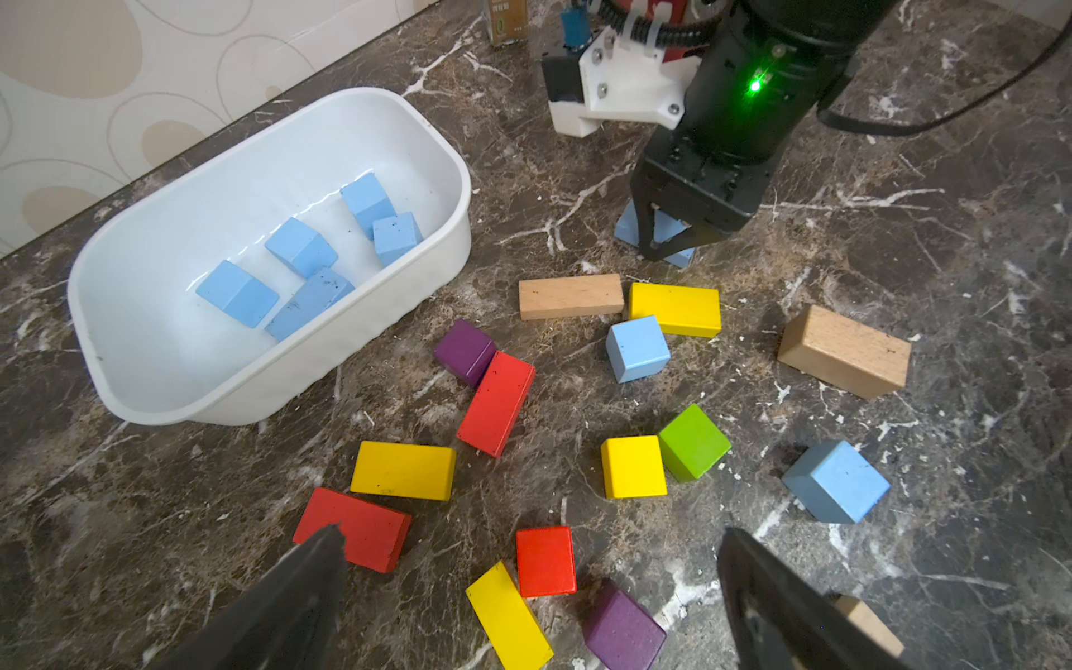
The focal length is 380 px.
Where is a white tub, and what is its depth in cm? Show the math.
Pixel: (458, 168)
Edge pixels: (211, 159), (333, 368)
Span in the image = √((333 − 211)² + (368 − 159)²) = 242 px
Physical span ≈ 16.8 cm
Depth = focal length × physical span ÷ span in the image = 380 × 16.8 ÷ 242 = 26.4 cm
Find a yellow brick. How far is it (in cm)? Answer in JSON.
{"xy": [676, 310], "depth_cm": 26.3}
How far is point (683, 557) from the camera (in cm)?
22.0
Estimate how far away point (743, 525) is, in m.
0.225
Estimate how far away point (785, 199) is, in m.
0.312
